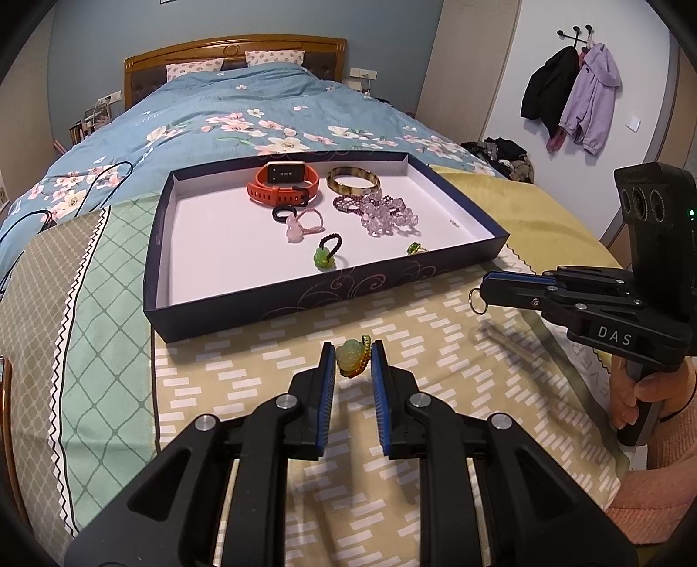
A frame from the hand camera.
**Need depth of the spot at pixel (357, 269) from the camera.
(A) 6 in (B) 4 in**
A

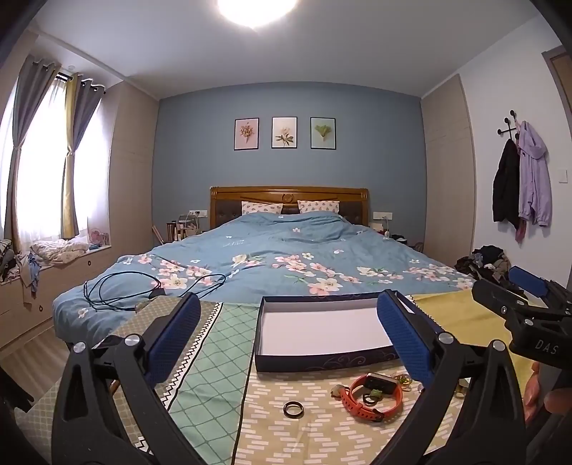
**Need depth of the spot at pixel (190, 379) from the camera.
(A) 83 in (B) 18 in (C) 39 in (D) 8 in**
D

